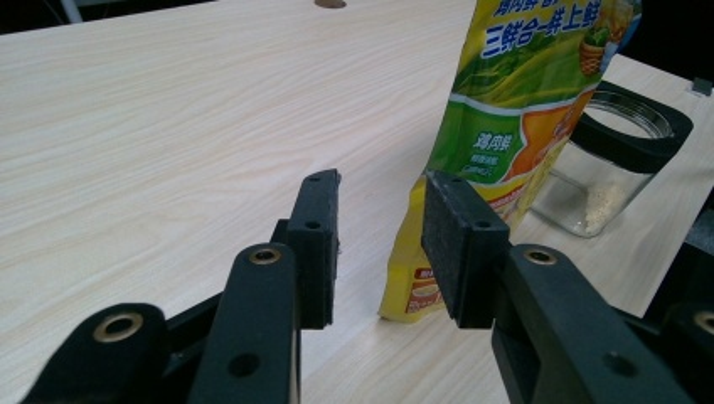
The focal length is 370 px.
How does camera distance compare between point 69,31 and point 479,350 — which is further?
point 69,31

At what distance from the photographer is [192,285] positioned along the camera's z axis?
211 millimetres

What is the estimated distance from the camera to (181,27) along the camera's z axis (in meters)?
0.446

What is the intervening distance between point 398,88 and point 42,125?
0.321 meters

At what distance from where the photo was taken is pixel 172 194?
0.847 feet

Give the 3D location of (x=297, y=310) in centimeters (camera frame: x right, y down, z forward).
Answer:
(-1.1, 2.1, 7.0)

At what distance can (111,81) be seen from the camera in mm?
350

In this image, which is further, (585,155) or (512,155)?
(585,155)

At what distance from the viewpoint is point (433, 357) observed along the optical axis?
19.6 centimetres

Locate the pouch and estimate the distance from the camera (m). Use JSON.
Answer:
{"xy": [507, 110], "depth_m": 0.135}

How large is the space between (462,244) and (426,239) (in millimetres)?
34

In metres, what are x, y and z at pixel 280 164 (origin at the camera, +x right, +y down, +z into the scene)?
(-0.061, -0.030, 0.290)

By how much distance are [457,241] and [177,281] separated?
185 mm

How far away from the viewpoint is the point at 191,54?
1.317ft

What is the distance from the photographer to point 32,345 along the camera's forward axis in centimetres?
18.1

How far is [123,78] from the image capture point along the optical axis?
0.355 meters

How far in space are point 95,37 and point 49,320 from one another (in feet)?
1.163

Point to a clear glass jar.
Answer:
[608, 169]

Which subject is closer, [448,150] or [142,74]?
[448,150]
